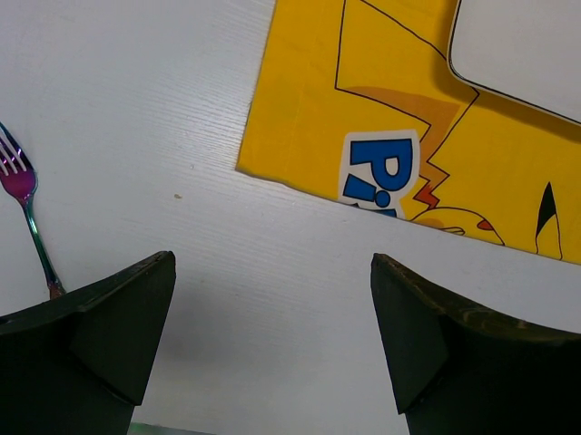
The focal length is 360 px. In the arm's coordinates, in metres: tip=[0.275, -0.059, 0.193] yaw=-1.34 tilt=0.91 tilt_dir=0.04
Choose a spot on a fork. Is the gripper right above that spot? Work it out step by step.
Fork: pixel (19, 178)
Going straight down, the gripper lands at: (232, 239)
Offset right in the picture ~ -0.177 m
Offset up in the picture ~ 0.053 m
Picture right, in the arm's axes = (cos(yaw), sin(yaw)) = (cos(-1.34), sin(-1.34)) = (0.229, -0.973)
Picture up, in the arm's axes = (-sin(yaw), cos(yaw)) = (0.973, 0.229)
Move = offset right * picture right + offset up * picture up = -0.177 * (0.229, -0.973) + 0.053 * (0.973, 0.229) = (0.011, 0.184) m
New position = tip + move = (0.275, -0.059) + (0.011, 0.184) = (0.286, 0.125) m
Distance to move = sqrt(0.011**2 + 0.184**2) = 0.184 m
Lined up (within 0.02 m)? 0.184 >= 0.02, so no
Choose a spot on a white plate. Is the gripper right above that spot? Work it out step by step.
White plate: pixel (513, 47)
Going straight down, the gripper lands at: (232, 239)
Offset right in the picture ~ 0.280 m
Offset up in the picture ~ 0.193 m
Picture right, in the arm's axes = (cos(yaw), sin(yaw)) = (cos(-1.34), sin(-1.34)) = (0.229, -0.973)
Picture up, in the arm's axes = (-sin(yaw), cos(yaw)) = (0.973, 0.229)
Move = offset right * picture right + offset up * picture up = 0.280 * (0.229, -0.973) + 0.193 * (0.973, 0.229) = (0.252, -0.228) m
New position = tip + move = (0.275, -0.059) + (0.252, -0.228) = (0.527, -0.287) m
Distance to move = sqrt(0.252**2 + (-0.228)**2) = 0.340 m
Lined up (within 0.02 m)? 0.340 >= 0.02, so no
